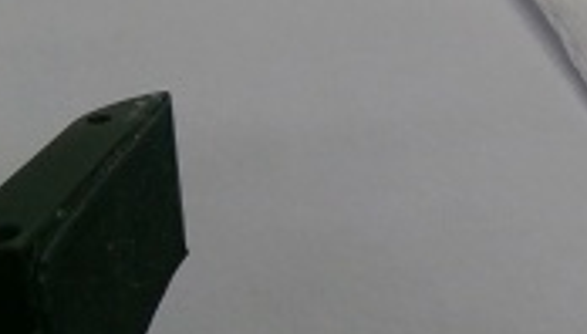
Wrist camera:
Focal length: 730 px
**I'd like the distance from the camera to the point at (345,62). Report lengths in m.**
Looks like 0.204 metres.

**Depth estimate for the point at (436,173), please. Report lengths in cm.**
Roughly 18.3 centimetres from the viewpoint.

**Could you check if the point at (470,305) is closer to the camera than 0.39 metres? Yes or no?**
yes

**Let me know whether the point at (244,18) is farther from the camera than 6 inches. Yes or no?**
yes

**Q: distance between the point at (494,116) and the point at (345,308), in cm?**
Roughly 7.2 centimetres.

